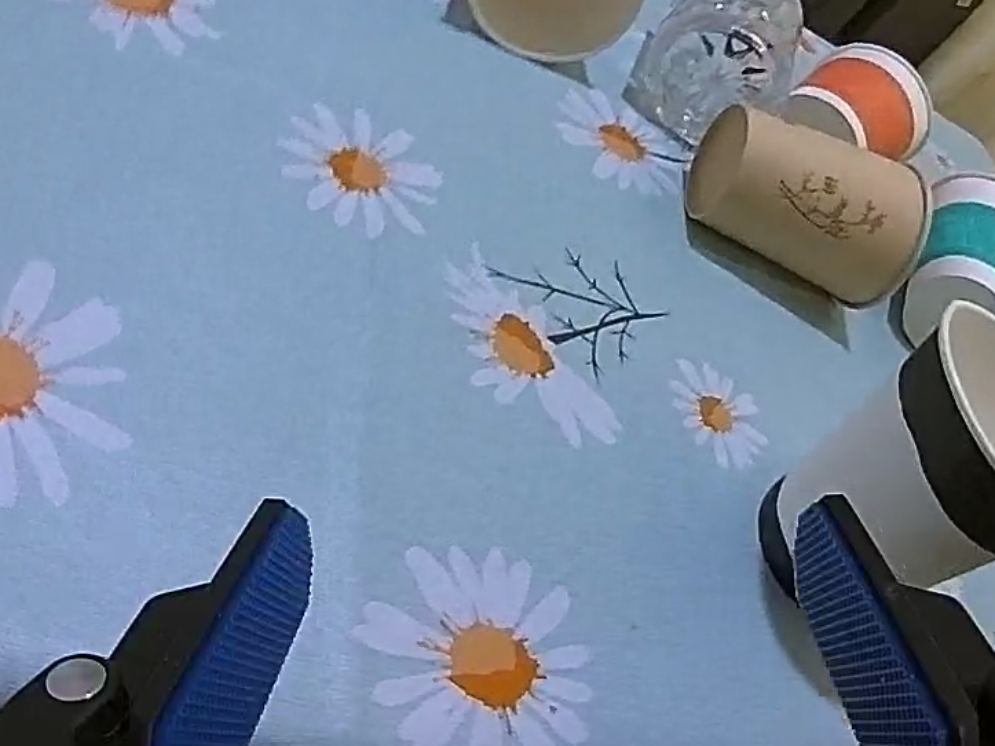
Input: Pulled directly away from the camera, would the mug at column 964, row 459 lead the way ahead of the teal-sleeved cup at column 979, row 248?
Output: No.
Input: Suppose the mug at column 964, row 459 and the teal-sleeved cup at column 979, row 248 were aligned directly in front of the lens, one behind the other. Which would be hidden, the teal-sleeved cup at column 979, row 248 or the mug at column 964, row 459?
Output: The teal-sleeved cup.
Input: If you stood in front of the camera looking at it, would the mug at column 964, row 459 be on your left?
Output: Yes.
